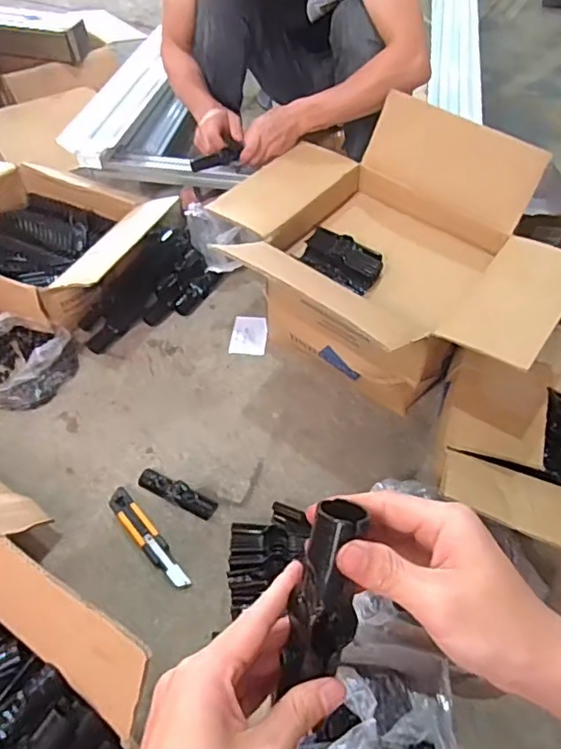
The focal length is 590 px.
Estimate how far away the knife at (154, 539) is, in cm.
86.5
